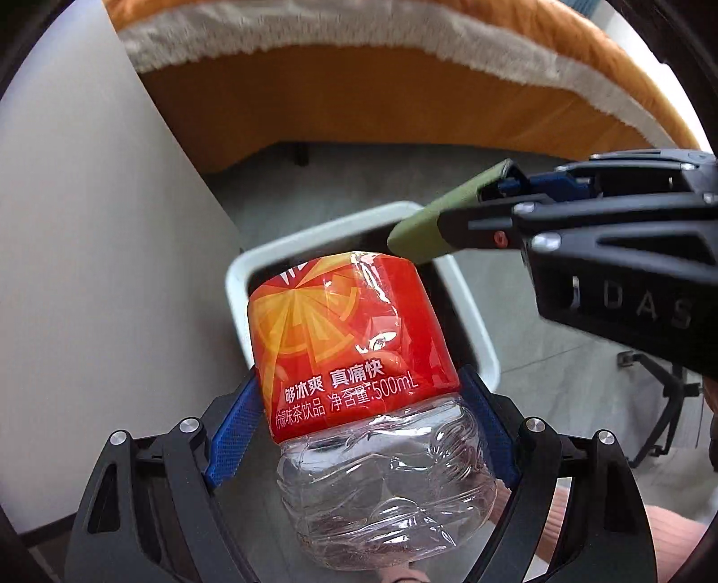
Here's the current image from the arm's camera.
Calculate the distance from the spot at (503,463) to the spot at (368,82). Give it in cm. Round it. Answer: about 47 centimetres
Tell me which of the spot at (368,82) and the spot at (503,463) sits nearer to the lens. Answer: the spot at (503,463)
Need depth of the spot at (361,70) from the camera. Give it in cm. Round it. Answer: about 30 centimetres
